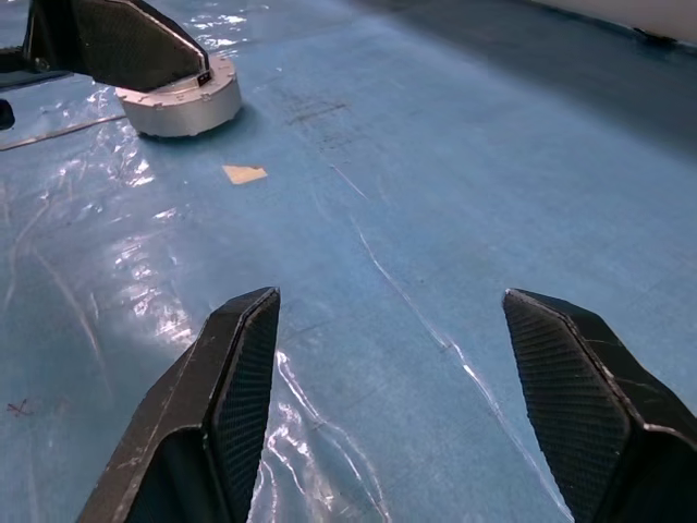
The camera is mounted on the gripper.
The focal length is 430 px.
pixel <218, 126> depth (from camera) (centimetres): 37
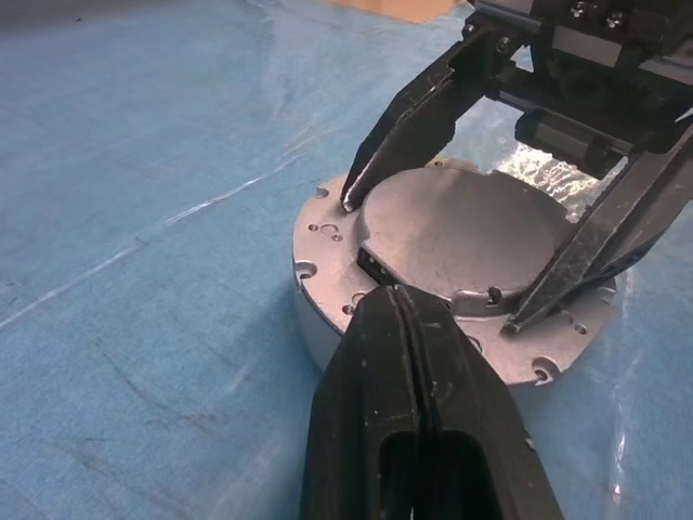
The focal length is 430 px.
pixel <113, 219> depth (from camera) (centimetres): 18
